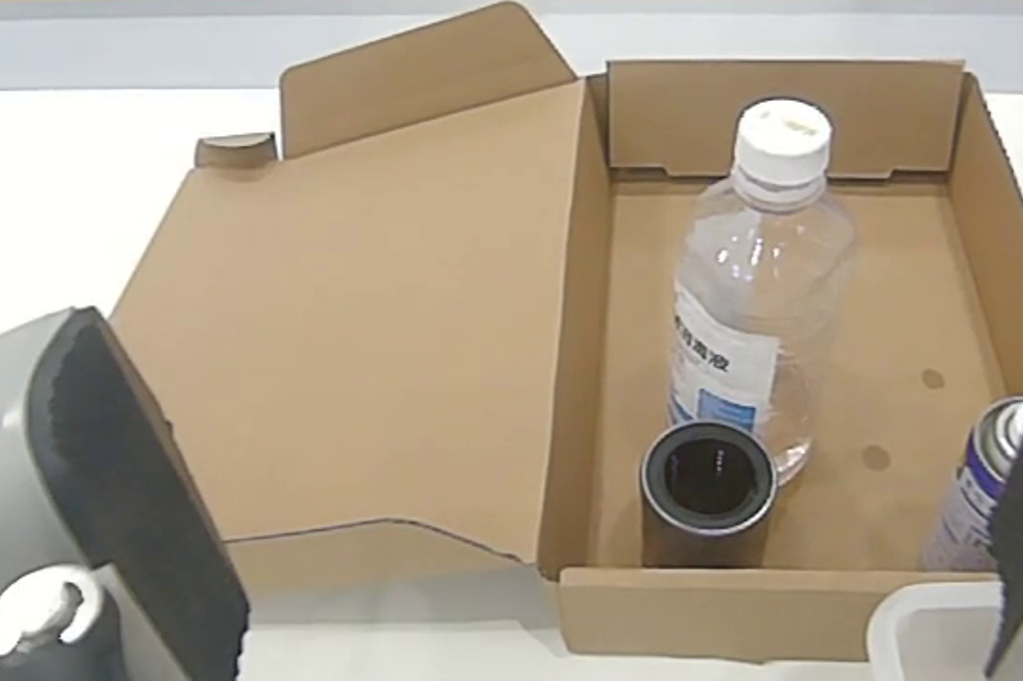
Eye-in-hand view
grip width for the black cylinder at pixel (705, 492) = 2 inches
